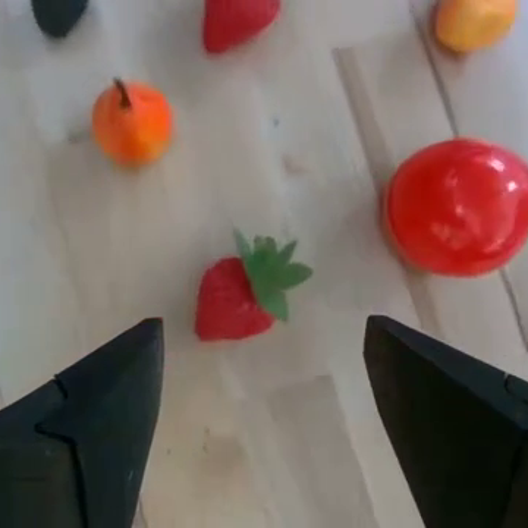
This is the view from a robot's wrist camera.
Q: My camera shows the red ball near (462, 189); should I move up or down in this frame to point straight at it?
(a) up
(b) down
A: (a) up
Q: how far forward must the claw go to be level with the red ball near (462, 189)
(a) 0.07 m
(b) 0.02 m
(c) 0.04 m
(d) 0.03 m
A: (a) 0.07 m
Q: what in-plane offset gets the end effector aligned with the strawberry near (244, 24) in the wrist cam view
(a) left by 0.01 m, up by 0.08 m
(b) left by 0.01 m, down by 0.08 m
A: (a) left by 0.01 m, up by 0.08 m
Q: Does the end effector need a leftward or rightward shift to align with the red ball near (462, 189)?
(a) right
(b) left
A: (a) right
